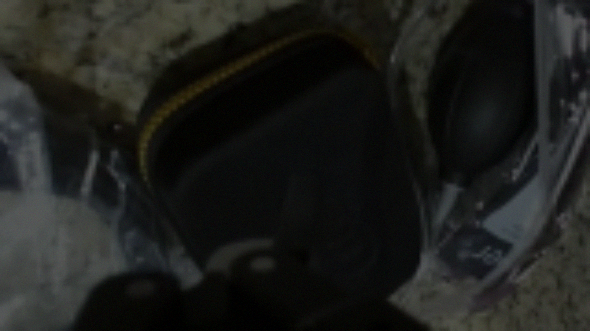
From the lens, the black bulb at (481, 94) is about 299mm away.
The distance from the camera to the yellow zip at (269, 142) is 258mm.
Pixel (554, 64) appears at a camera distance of 278mm.
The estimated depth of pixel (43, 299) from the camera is 294mm.
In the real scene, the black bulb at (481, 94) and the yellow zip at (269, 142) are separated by 104mm, point to point.
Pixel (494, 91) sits 297mm from the camera.
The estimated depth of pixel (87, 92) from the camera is 273mm.
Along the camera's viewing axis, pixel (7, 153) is 241mm out.
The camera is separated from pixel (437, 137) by 323mm.
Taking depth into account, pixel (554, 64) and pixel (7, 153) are 212mm apart.
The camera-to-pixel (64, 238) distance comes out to 278mm.
